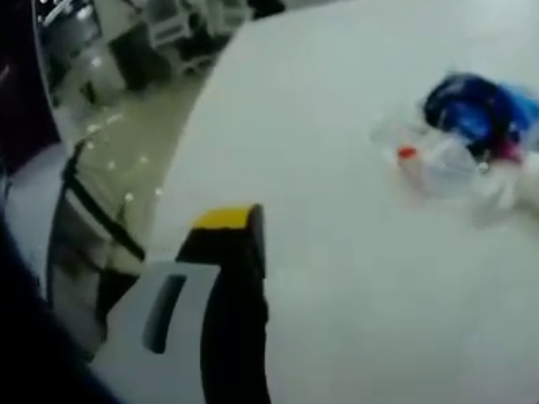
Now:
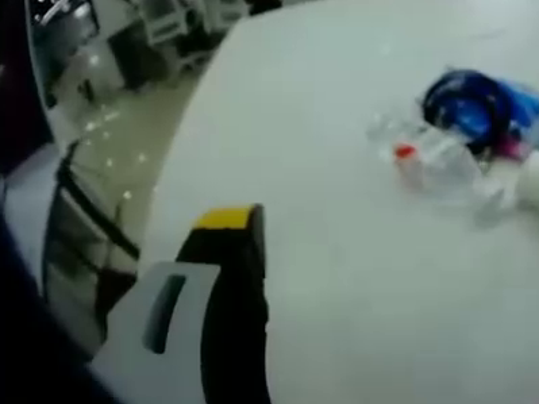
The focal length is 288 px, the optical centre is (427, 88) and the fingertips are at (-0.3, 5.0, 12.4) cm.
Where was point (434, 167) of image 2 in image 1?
[435, 168]
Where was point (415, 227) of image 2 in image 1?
[416, 226]
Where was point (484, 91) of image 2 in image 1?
[484, 94]
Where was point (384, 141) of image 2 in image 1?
[386, 143]
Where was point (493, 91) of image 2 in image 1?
[493, 94]
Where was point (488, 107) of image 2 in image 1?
[488, 110]
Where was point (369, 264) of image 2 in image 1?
[370, 262]
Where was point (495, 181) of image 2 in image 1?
[494, 182]
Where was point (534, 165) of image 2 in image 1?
[532, 166]
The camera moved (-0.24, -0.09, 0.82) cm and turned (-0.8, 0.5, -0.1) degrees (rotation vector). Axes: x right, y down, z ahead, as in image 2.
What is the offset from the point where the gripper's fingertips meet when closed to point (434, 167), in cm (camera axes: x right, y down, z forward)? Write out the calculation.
In image 1: (435, 168)
Lens distortion: small
Without the rotation = (435, 168) rotated by (0.8, -0.5, 0.1) degrees = (432, 164)
Parallax in y = 164 - 167 = -3 px, too small to triangulate
Depth: about 27.1 cm
Right of the camera: about 0.7 cm
Down from the camera: about 7.7 cm
Offset = (right, down, depth) - fingertips = (0.7, 7.7, 27.1) - (-0.3, 5.0, 12.4) = (1.0, 2.7, 14.7) cm
Is that point where the fingertips would close? no
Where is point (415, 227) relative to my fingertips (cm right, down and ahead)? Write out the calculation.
In image 1: (416, 226)
Lens distortion: too large to triangulate
Depth: about 26.0 cm
Right of the camera: about -1.2 cm
Down from the camera: about 13.8 cm
Offset = (right, down, depth) - fingertips = (-1.2, 13.8, 26.0) - (-0.3, 5.0, 12.4) = (-0.9, 8.8, 13.6) cm
Is that point where the fingertips would close? no
